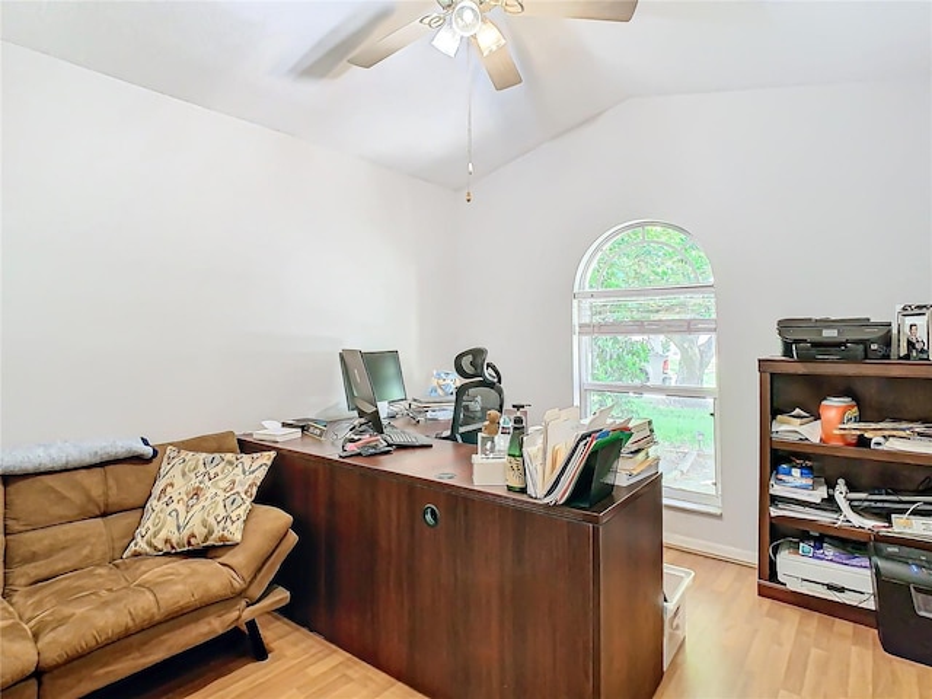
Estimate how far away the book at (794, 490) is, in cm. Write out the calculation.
Opposite edges: (769, 486), (827, 491)
Physical size ≈ 29.5 cm
Size in pixels = √((827 − 769)² + (491 − 486)²) = 58 px
Focal length ≈ 520 px
Distance from the camera = focal length × physical size ÷ size in pixels = 520 × 29.5 ÷ 58 = 264.5 cm
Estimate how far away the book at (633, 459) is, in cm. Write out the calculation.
Opposite edges: (618, 464), (654, 457)
Physical size ≈ 12.8 cm
Size in pixels = √((654 − 618)² + (464 − 457)²) = 37 px
Distance from the camera = focal length × physical size ÷ size in pixels = 520 × 12.8 ÷ 37 = 179.9 cm
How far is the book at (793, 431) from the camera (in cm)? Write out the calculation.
Opposite edges: (771, 431), (820, 431)
Physical size ≈ 24.7 cm
Size in pixels = 820 − 771 = 49 px
Distance from the camera = focal length × physical size ÷ size in pixels = 520 × 24.7 ÷ 49 = 262.1 cm
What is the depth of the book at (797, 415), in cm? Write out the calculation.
Opposite edges: (773, 419), (816, 418)
Physical size ≈ 22.2 cm
Size in pixels = √((816 − 773)² + (419 − 418)²) = 43 px
Distance from the camera = focal length × physical size ÷ size in pixels = 520 × 22.2 ÷ 43 = 268.5 cm
